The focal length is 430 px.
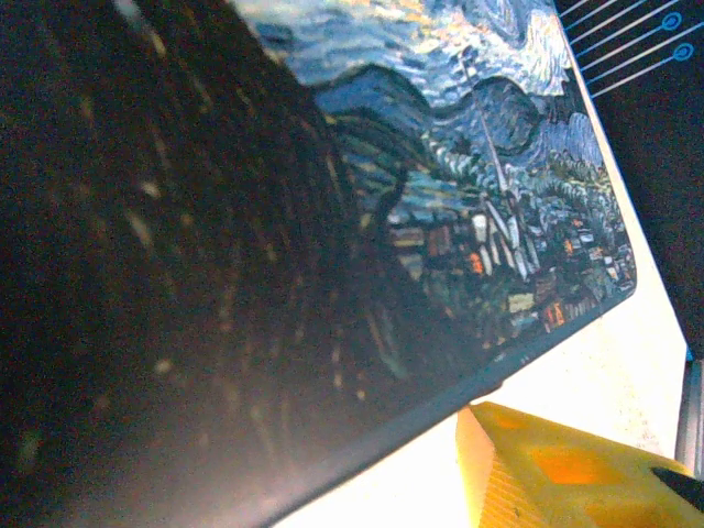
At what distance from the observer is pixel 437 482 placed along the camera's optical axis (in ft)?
0.478

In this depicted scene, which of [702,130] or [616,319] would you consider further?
[702,130]

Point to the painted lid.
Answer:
(462,187)

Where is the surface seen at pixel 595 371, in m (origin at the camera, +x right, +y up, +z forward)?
(0.158, -0.070, 0.275)

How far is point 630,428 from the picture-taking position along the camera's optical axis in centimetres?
29.2

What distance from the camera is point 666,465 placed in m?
0.063

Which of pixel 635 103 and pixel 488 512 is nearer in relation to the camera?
pixel 488 512

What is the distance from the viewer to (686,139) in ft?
1.628

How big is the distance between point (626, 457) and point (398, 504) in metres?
0.084

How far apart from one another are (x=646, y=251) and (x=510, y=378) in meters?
0.390

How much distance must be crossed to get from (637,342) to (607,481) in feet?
1.188

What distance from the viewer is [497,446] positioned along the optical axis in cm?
7.0

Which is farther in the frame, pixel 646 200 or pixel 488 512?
pixel 646 200

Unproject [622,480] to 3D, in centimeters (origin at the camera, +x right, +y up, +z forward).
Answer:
(3.8, -3.1, 6.0)

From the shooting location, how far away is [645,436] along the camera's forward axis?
30.5cm

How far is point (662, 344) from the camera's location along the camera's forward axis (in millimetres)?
419

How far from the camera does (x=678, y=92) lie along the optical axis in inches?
19.29

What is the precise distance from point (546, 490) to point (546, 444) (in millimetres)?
13
